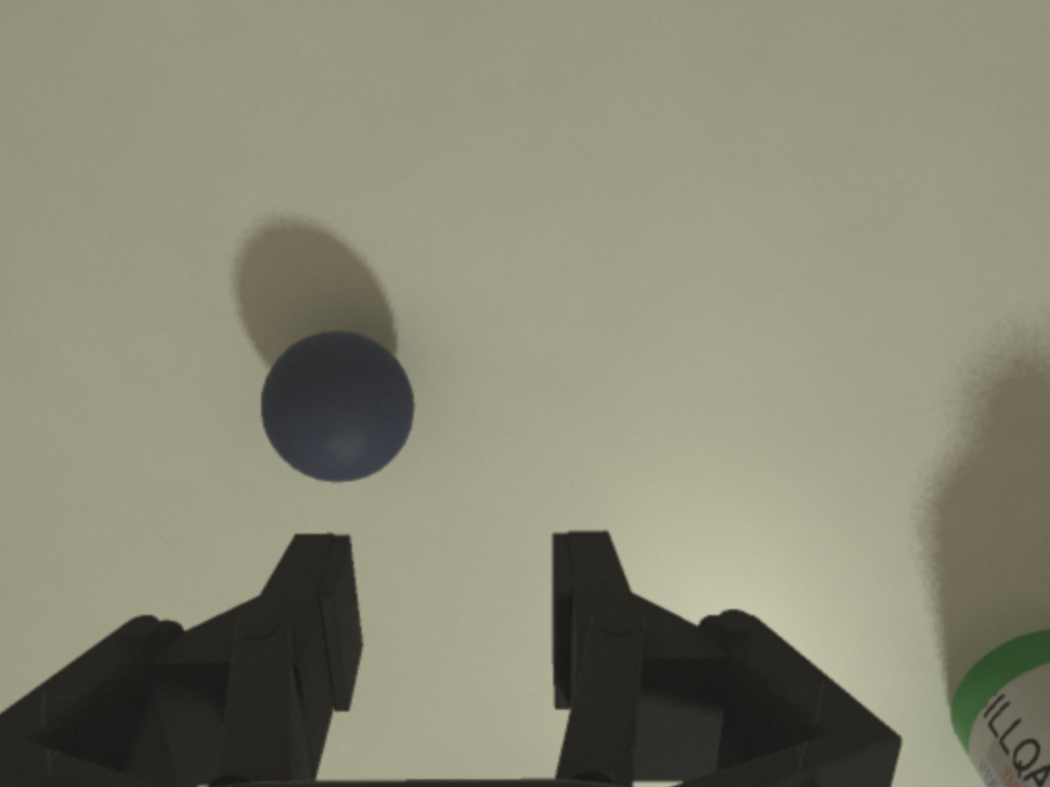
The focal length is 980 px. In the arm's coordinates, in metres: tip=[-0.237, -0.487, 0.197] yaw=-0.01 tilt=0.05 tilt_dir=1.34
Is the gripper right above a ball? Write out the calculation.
Ball: at (337, 407)
Spot straight below the gripper: (477, 322)
Error right in the image ~ -0.034 m
Error up in the image ~ -0.008 m
Image right, in the arm's axes = (cos(yaw), sin(yaw)) = (cos(-0.01), sin(-0.01)) = (1.000, -0.010)
Image up, in the arm's axes = (-sin(yaw), cos(yaw)) = (0.010, 1.000)
Move = error right * image right + error up * image up = -0.034 * (1.000, -0.010) + (-0.008) * (0.010, 1.000) = (-0.034, -0.008) m
Target = tip + move = (-0.237, -0.487) + (-0.034, -0.008) = (-0.271, -0.495) m
Length of the move = sqrt((-0.034)**2 + (-0.008)**2) = 0.035 m
Lined up (within 0.02 m)? 0.035 >= 0.02, so no
